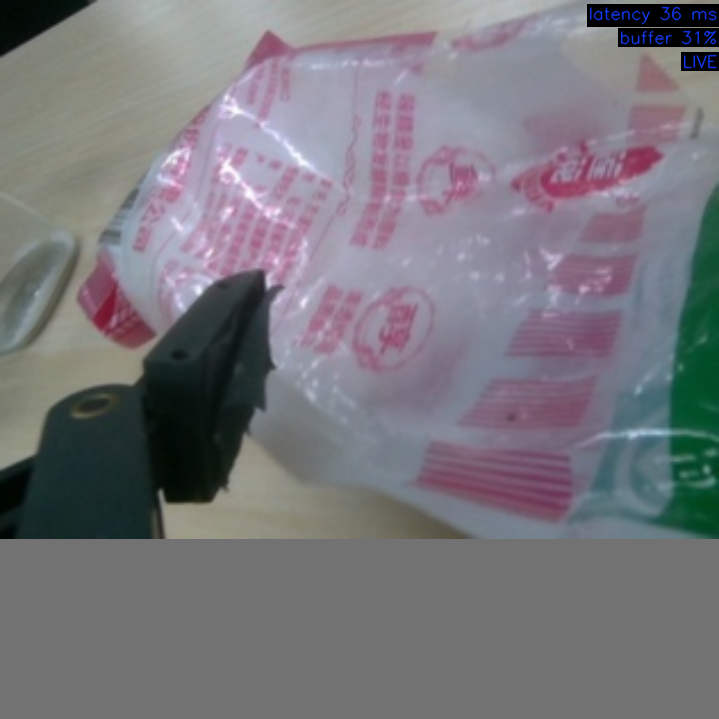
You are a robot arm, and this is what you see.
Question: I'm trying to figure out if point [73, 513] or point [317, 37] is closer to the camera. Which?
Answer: point [73, 513]

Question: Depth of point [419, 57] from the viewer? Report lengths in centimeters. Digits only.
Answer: 14.1

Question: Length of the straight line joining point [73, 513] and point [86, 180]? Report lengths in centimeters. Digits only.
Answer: 29.6

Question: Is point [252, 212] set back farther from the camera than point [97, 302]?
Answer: no

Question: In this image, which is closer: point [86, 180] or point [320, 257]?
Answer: point [320, 257]

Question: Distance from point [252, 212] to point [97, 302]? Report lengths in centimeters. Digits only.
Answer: 6.8

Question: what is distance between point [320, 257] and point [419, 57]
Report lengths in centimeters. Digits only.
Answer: 6.5

